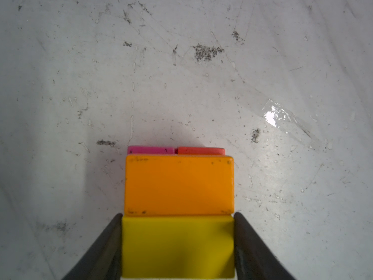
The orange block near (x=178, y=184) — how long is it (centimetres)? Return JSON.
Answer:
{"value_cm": 5.7}
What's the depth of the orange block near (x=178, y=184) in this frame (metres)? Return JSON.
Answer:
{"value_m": 0.088}
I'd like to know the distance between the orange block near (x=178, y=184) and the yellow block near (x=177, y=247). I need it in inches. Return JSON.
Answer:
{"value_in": 1.1}
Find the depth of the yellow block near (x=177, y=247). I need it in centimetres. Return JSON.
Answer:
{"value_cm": 8.5}
